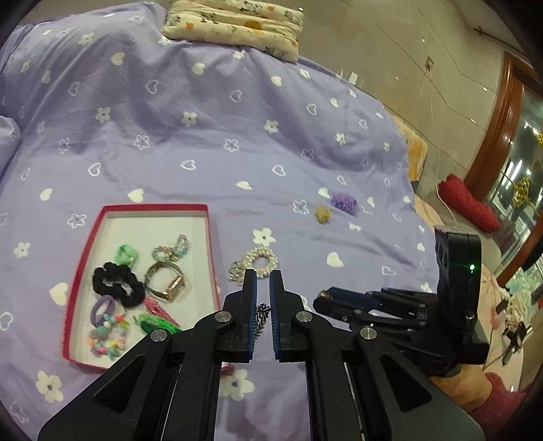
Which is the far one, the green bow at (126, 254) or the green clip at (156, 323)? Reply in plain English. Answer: Of the green bow at (126, 254) and the green clip at (156, 323), the one sitting further away is the green bow.
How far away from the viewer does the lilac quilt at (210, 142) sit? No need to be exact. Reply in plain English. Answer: The photo places the lilac quilt at (210, 142) at a depth of 526 millimeters.
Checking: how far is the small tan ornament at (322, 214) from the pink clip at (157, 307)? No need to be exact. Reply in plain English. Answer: Going straight from the small tan ornament at (322, 214) to the pink clip at (157, 307) covers 385 millimeters.
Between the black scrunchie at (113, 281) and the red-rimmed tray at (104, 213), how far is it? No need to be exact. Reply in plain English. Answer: The distance from the red-rimmed tray at (104, 213) to the black scrunchie at (113, 281) is 158 millimeters.
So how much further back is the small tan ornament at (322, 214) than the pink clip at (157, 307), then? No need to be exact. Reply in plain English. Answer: With the pink clip at (157, 307) set to zero depth, the small tan ornament at (322, 214) sits at 239 millimeters.
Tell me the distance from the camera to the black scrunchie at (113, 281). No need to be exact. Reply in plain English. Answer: The z-distance from the camera to the black scrunchie at (113, 281) is 235 millimeters.
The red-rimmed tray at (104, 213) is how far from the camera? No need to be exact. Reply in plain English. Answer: Along the camera's viewing axis, the red-rimmed tray at (104, 213) is 316 millimeters out.
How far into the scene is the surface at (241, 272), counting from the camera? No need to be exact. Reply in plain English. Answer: The surface at (241, 272) appears at a camera distance of 318 millimeters.
